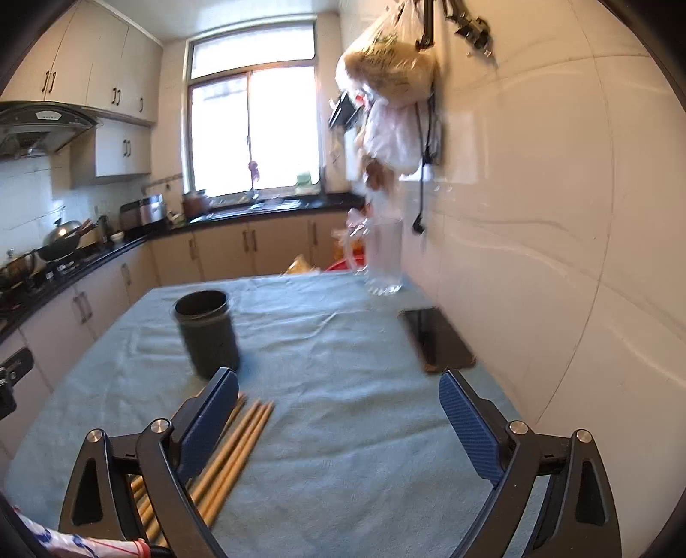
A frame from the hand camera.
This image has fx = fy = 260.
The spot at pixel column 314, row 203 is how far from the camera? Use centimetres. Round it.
I'd estimate 162cm.
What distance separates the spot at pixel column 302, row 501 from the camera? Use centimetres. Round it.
Roughly 17cm.
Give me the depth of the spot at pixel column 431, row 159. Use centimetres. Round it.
Around 59cm.
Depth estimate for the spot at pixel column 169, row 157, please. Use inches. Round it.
64in or so.
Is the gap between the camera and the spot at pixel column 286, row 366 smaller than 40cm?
Yep
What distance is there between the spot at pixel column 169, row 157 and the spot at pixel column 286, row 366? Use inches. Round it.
Best guess: 87in.
